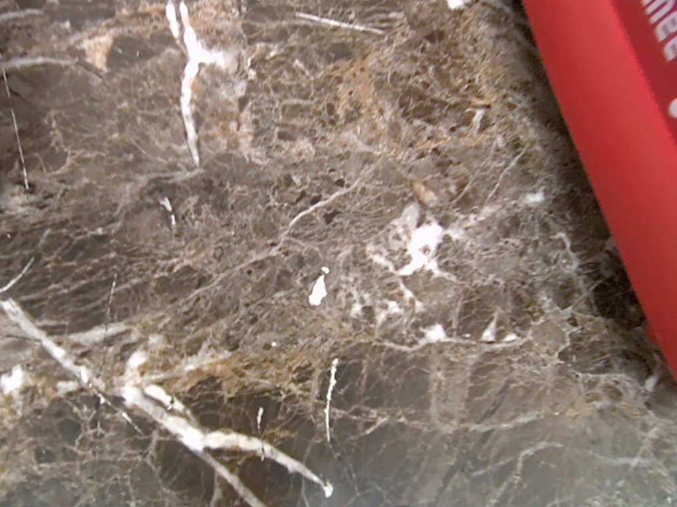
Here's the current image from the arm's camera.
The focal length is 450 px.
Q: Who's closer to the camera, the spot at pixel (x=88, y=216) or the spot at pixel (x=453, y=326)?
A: spot at pixel (x=88, y=216)
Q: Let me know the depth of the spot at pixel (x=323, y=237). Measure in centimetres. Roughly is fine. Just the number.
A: 18
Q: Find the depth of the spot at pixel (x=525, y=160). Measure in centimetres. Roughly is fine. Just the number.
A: 21
